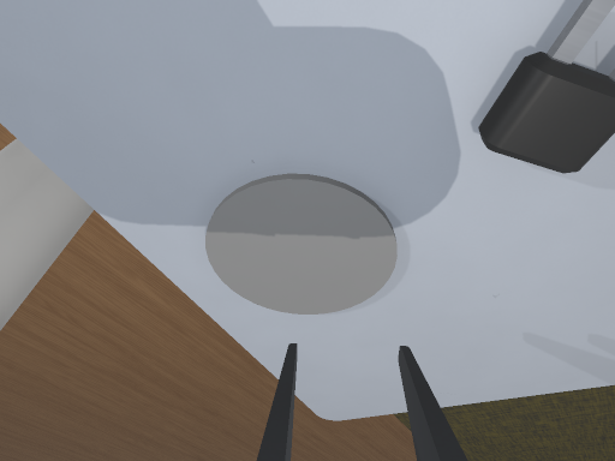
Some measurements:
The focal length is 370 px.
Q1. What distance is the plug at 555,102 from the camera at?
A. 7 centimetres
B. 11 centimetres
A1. B

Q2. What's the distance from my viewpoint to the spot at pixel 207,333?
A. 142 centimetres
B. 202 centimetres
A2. A

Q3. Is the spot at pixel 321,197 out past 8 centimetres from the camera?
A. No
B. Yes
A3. B

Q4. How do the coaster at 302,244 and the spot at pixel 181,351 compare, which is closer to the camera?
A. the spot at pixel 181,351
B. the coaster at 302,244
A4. B

